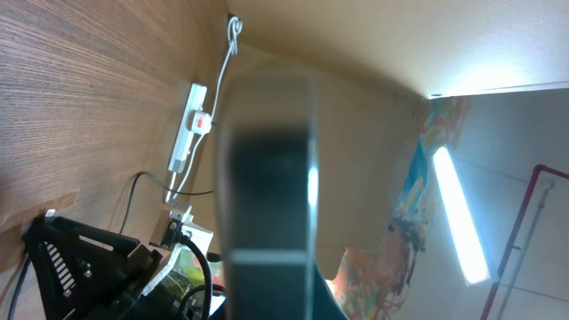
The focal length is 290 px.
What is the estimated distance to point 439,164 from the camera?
8.114 feet

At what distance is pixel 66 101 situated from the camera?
24.0 cm

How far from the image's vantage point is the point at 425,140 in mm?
2796

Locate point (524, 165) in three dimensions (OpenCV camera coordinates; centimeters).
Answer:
(213.6, 4.3, 253.8)

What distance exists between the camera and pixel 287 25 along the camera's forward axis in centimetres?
72.8

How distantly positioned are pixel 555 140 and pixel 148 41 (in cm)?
321.2

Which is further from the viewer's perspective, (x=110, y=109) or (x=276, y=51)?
(x=276, y=51)

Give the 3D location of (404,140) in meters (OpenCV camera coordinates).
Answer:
(0.468, -0.079, 1.124)

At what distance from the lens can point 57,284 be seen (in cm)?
23.0

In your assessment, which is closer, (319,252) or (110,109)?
(110,109)

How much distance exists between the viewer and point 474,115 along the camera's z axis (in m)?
2.81

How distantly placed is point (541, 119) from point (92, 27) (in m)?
3.30

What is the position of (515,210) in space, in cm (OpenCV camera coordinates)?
(205.1, 43.9, 254.0)

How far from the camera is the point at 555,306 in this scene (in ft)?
7.54

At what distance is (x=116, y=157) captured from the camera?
365 mm

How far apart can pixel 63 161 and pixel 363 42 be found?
2.188 ft

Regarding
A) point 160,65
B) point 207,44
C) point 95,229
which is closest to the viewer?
point 95,229

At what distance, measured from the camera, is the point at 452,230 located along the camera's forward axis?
82.92 inches

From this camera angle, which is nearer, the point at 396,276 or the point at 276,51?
the point at 276,51

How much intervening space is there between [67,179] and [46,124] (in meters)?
0.07

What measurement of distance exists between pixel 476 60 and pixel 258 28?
554mm

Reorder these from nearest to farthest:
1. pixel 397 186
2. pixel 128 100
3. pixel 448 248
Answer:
pixel 128 100
pixel 397 186
pixel 448 248

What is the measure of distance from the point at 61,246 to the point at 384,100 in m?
1.06
